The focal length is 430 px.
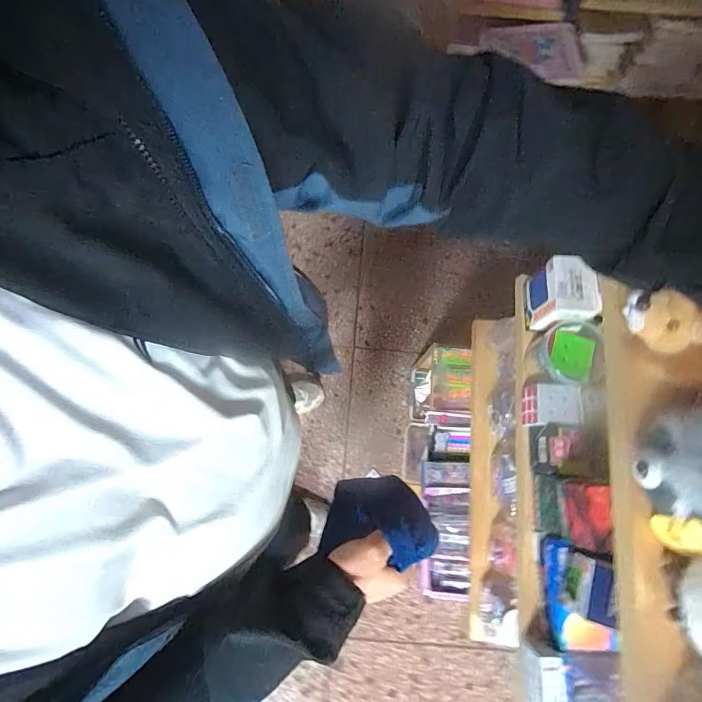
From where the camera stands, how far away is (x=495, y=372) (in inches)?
33.09

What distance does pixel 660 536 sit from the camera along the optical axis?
0.35 metres

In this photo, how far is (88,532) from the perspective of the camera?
0.23 meters

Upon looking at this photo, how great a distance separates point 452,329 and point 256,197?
4.522ft

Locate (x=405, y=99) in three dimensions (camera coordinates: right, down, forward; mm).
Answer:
(29, -132, 224)

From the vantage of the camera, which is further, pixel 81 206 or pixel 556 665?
pixel 556 665

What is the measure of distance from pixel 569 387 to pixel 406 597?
107.2cm

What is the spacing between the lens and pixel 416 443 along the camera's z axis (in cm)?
131.4

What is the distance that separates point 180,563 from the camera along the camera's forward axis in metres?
0.33

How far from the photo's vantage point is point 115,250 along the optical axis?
0.663ft

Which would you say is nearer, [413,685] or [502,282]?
[413,685]

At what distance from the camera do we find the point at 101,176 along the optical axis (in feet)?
0.58

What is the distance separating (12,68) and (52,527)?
0.668 feet

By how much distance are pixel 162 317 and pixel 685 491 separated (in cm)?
38.4

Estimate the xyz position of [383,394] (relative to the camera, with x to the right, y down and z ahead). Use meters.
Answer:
(0.116, 0.153, 1.499)

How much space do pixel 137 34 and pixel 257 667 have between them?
1.419 ft

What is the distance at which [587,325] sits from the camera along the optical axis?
57.3cm

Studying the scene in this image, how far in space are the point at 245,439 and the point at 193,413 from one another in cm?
7.1

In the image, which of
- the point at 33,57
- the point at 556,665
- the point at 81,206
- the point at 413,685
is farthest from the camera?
the point at 413,685

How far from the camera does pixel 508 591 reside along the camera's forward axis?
700 millimetres

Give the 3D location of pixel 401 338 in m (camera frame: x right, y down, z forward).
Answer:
(0.182, -0.045, 1.538)

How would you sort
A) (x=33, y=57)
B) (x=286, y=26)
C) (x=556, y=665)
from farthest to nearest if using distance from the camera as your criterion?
(x=556, y=665) → (x=286, y=26) → (x=33, y=57)

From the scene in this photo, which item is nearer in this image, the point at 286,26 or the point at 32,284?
the point at 32,284
